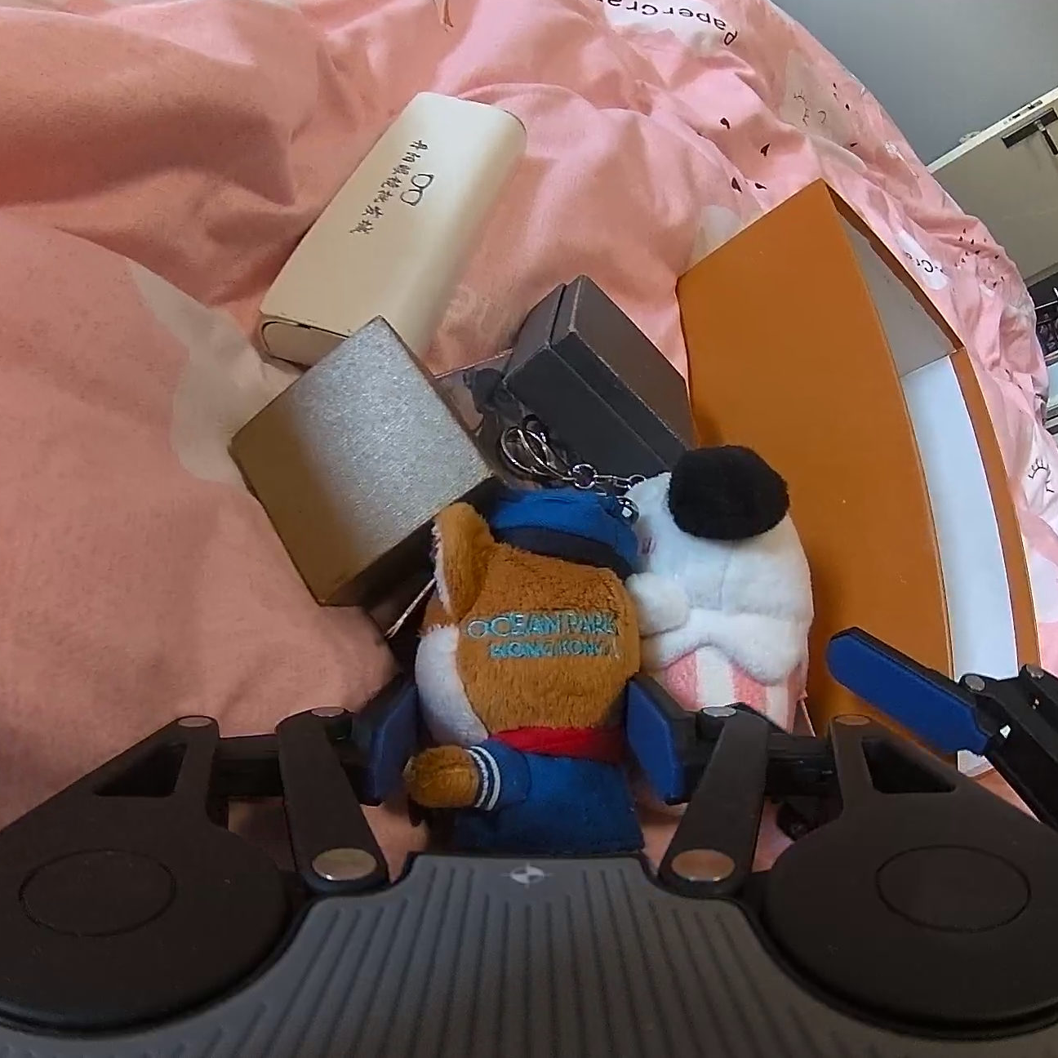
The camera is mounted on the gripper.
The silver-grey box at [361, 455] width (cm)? Approximately 5.8 centimeters.
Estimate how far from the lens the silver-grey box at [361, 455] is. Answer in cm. Roughly 15.7 centimeters.
